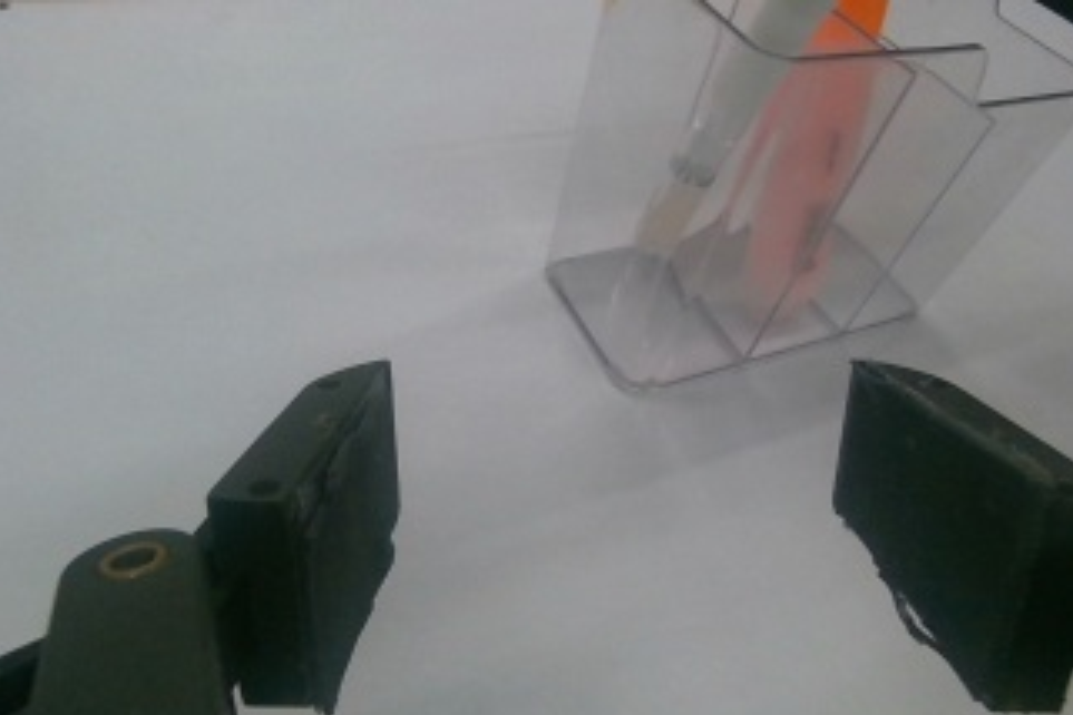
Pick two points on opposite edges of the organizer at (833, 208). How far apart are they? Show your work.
Real span ≈ 13.1 cm
Opposite edges: (563, 193), (1011, 193)
Apparent span = 1011 - 563 = 448 px
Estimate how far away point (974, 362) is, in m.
0.248
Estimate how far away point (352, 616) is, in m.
0.084
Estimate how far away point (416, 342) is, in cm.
21.0
